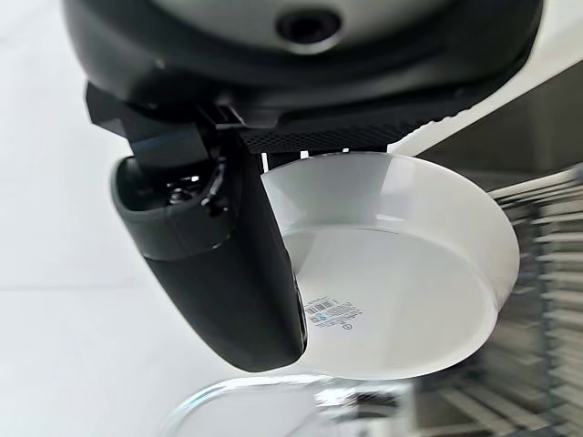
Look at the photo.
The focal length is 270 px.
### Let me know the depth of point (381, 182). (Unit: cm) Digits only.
9.3

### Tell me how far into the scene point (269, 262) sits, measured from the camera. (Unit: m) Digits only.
0.067

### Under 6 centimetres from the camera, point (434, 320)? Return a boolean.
false

